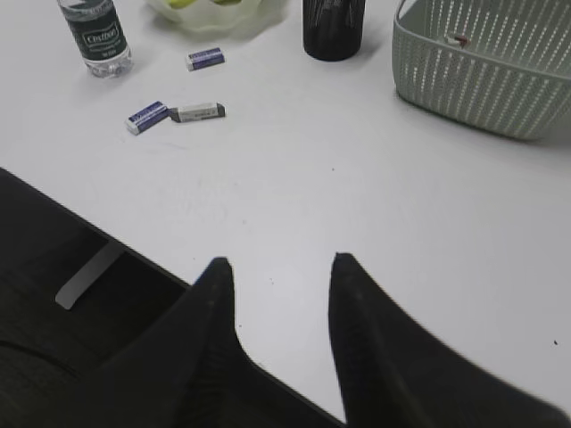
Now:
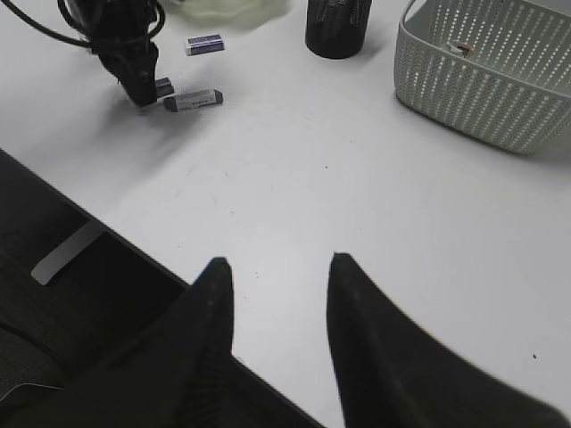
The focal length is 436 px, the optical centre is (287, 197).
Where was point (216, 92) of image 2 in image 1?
[218, 105]
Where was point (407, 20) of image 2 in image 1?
[401, 15]
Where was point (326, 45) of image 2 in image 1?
[324, 47]
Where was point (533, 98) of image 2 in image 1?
[534, 83]
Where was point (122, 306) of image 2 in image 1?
[145, 323]
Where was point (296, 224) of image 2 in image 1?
[305, 227]
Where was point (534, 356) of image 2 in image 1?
[555, 342]
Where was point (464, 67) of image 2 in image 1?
[462, 58]
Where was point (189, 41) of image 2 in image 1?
[190, 56]
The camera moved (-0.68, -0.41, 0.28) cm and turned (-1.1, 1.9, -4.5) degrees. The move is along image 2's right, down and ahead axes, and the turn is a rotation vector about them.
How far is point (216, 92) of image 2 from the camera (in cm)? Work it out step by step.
Match in image 1: (218, 105)
Lens distortion: small
Without the rotation = (218, 105) rotated by (1.1, -1.9, 4.5) degrees = (211, 90)
Shift in x = 211 - 216 = -5 px, too small to triangulate
Depth by eye ≈ 49.2 cm
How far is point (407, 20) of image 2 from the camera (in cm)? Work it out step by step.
Match in image 1: (401, 15)
Lens distortion: small
Without the rotation = (401, 15) rotated by (1.1, -1.9, 4.5) degrees = (401, 16)
Shift in x = 401 - 407 = -6 px, too small to triangulate
Depth by eye ≈ 49.2 cm
